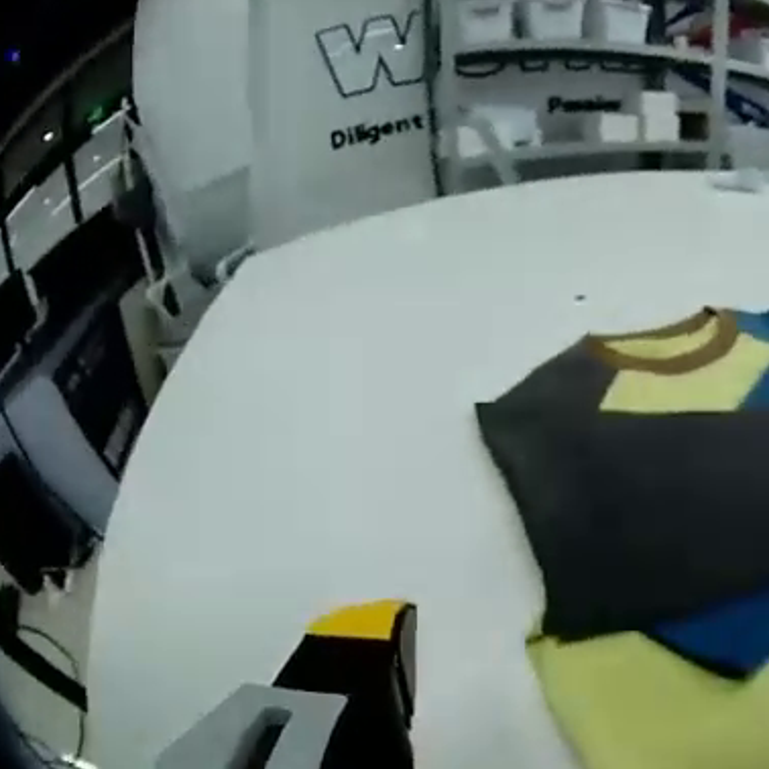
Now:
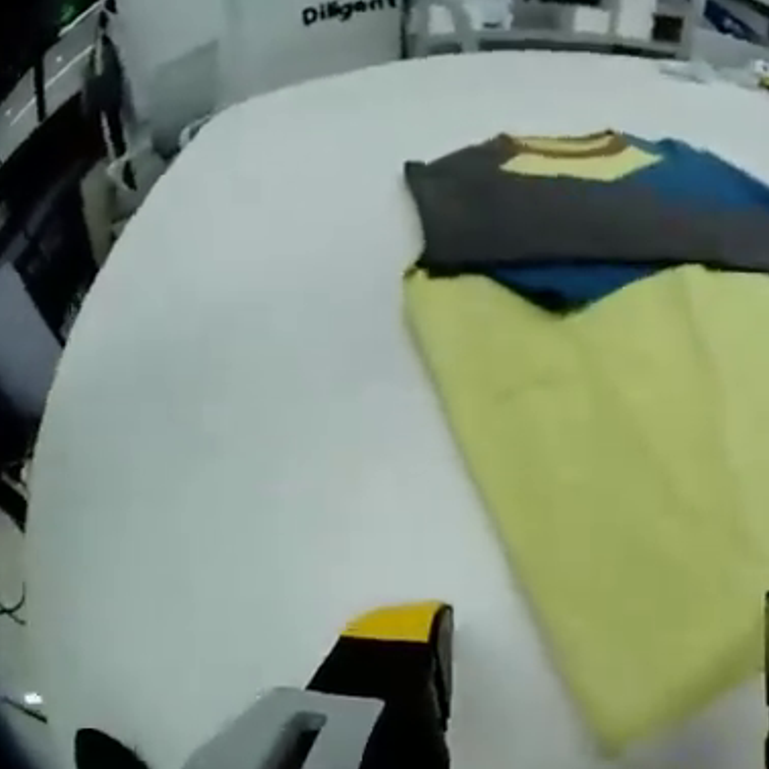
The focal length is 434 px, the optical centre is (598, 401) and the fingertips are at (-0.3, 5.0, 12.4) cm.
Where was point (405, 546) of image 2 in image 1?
out of view
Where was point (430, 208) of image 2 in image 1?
[526, 494]
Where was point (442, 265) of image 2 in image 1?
[575, 624]
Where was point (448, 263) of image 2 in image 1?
[583, 619]
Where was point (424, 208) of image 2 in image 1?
[516, 495]
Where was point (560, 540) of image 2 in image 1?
out of view
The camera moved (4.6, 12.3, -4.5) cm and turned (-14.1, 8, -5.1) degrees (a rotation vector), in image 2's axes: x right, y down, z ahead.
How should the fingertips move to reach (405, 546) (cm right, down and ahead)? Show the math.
Same point in image 1: out of view, so can't triangulate
Depth ≈ 13.8 cm
Right of the camera ≈ -6.9 cm
Down from the camera ≈ 5.2 cm
From the fingertips = (right, down, depth) − fingertips = (-6.9, 5.2, 13.8) − (-0.3, 5.0, 12.4) = (-6.6, 0.2, 1.4) cm
Between the fingers? no
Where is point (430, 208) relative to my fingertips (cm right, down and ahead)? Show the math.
Same point in image 1: (526, 494)
Lens distortion: too large to triangulate
Depth ≈ 25.5 cm
Right of the camera ≈ -11.3 cm
Down from the camera ≈ -13.0 cm
From the fingertips = (right, down, depth) − fingertips = (-11.3, -13.0, 25.5) − (-0.3, 5.0, 12.4) = (-11.0, -18.0, 13.1) cm
Between the fingers? no
